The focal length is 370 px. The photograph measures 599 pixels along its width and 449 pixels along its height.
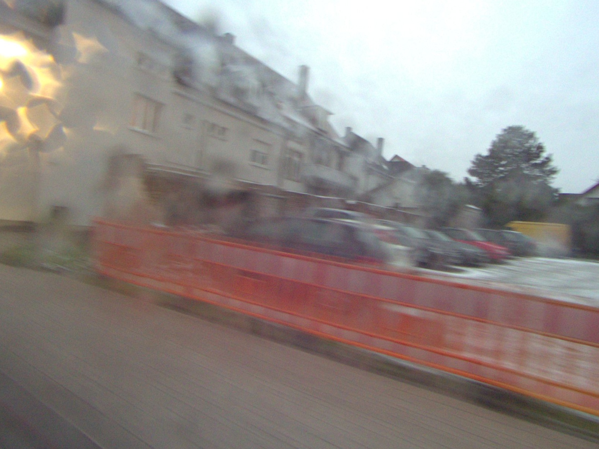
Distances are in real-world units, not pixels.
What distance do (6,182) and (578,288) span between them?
18859 millimetres

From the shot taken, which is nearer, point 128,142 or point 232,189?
point 232,189

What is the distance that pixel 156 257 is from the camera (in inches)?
227

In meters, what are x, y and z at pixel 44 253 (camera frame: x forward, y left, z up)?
(8.00, 5.26, -0.59)

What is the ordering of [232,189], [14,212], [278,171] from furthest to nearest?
[278,171] → [14,212] → [232,189]

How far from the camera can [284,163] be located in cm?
2268

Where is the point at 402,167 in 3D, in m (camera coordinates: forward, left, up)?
(48.84, -13.81, 7.27)

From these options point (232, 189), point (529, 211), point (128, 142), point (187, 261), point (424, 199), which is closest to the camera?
point (187, 261)

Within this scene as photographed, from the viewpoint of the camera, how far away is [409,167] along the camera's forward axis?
48.5m

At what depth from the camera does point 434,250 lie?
503 inches

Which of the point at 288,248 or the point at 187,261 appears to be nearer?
the point at 288,248

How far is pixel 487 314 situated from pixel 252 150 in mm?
18327

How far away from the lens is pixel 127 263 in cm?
617

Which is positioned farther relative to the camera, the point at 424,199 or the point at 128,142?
the point at 424,199

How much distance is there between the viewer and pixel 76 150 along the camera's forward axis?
536 inches

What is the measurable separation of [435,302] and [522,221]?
28900 mm

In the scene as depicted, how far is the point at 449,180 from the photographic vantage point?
22.7 metres

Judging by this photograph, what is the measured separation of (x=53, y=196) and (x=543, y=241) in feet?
90.3

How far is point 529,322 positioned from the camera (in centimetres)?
331

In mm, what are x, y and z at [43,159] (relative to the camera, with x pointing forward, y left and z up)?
(12926, 8462, 2071)

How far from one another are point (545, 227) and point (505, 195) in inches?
248

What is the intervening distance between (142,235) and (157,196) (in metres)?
3.14

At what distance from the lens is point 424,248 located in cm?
1168
